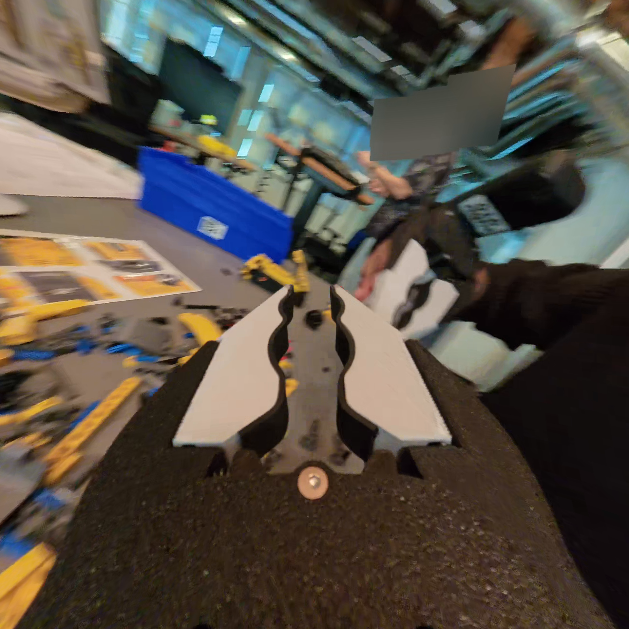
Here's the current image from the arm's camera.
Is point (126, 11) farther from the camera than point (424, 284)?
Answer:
Yes
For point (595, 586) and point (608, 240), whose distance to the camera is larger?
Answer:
Point (608, 240)
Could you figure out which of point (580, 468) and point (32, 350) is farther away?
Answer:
Point (580, 468)
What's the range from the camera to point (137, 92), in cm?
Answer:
About 160.6 cm
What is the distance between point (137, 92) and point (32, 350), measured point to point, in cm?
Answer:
About 217.5 cm
